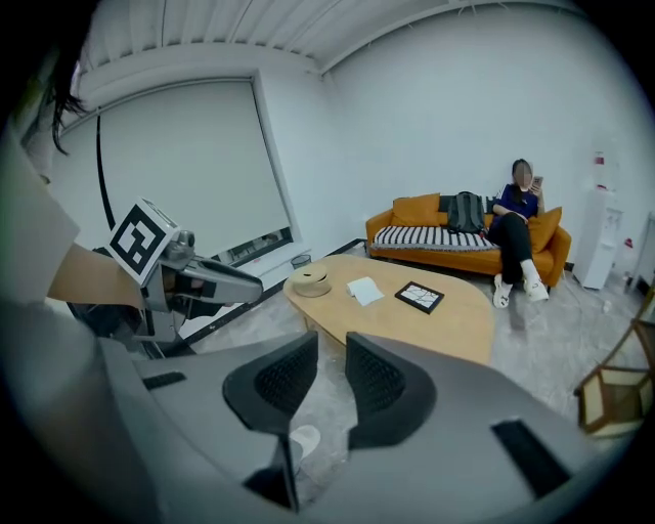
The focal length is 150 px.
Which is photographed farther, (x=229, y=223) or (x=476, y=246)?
(x=229, y=223)

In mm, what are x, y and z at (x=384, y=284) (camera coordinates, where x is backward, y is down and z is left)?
(-650, 114, -222)

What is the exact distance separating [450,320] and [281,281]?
5.098ft

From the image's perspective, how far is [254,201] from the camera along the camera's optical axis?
145.1 cm

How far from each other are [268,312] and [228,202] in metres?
1.14

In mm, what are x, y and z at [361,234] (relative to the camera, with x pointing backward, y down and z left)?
(-2290, -349, -428)

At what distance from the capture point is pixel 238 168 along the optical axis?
1.28 metres

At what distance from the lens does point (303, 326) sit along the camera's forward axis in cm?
109.8

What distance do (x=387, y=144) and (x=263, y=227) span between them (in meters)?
1.69

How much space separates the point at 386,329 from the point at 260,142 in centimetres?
198.3

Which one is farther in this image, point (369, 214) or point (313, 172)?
point (369, 214)

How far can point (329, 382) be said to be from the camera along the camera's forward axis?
692 millimetres

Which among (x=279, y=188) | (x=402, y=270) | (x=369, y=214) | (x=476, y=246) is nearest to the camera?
(x=402, y=270)

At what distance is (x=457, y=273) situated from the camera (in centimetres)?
106.1

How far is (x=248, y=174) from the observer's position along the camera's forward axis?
4.438 ft

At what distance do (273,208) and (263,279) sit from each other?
0.79 meters

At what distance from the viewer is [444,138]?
105.7 centimetres

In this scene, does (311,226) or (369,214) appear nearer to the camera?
(311,226)

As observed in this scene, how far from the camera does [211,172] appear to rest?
3.670ft

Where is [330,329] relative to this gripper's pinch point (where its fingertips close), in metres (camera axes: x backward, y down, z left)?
(-0.395, 0.192, 0.005)

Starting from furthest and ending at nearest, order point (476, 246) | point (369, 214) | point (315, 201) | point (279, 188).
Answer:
point (369, 214) → point (315, 201) → point (279, 188) → point (476, 246)

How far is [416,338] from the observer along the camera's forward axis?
1.260 feet

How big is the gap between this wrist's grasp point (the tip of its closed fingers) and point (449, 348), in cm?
42.4

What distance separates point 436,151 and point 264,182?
1.80 m

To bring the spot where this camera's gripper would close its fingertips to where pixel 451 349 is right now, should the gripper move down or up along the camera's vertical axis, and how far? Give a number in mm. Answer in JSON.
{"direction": "down", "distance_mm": 190}

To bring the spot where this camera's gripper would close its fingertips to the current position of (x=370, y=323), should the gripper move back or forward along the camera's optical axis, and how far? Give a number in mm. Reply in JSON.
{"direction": "forward", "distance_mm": 372}

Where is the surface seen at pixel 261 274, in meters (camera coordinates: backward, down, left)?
(-1.468, 0.171, 0.727)
